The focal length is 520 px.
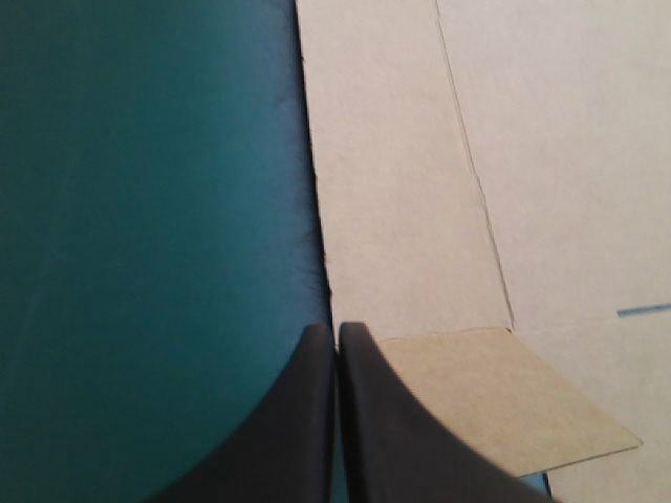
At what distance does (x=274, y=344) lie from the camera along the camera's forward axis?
10.50 inches

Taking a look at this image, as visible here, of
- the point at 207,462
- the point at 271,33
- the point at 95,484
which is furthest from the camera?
the point at 271,33

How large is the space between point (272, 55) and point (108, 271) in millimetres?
163

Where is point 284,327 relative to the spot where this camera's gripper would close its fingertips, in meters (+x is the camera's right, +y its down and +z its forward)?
(-0.026, 0.022, 0.150)

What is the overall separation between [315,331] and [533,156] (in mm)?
243

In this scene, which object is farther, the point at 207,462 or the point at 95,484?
the point at 95,484

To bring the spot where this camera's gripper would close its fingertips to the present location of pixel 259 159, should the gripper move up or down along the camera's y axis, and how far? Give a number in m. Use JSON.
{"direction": "up", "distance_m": 0.070}

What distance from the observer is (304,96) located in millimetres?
317

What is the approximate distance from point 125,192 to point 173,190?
26 mm

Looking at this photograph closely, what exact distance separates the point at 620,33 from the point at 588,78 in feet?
0.15

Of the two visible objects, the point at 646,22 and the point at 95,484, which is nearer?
the point at 95,484

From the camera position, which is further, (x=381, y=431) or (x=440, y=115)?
(x=440, y=115)

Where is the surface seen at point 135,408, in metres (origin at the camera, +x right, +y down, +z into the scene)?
(-0.094, 0.088, 0.252)

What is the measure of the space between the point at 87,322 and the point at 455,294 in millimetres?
191

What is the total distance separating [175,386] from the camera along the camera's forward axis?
0.26 metres

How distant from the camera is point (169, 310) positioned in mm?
269

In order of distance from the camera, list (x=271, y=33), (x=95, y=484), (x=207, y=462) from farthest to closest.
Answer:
(x=271, y=33) → (x=95, y=484) → (x=207, y=462)

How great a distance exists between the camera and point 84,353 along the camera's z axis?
0.26m

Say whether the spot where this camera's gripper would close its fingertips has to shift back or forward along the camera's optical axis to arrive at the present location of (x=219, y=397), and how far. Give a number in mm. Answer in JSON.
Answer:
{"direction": "forward", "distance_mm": 136}

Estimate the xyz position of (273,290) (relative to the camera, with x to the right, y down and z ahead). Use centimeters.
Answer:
(-3.1, 3.5, 27.6)

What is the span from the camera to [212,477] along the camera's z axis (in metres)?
0.06

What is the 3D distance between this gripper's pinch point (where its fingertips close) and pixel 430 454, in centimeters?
5.3

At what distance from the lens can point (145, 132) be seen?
30.3cm

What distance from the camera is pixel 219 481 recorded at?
0.06 meters

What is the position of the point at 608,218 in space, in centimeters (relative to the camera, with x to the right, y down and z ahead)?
(15.8, -0.4, 29.9)

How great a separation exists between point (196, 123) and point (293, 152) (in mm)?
60

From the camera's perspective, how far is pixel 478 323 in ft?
0.91
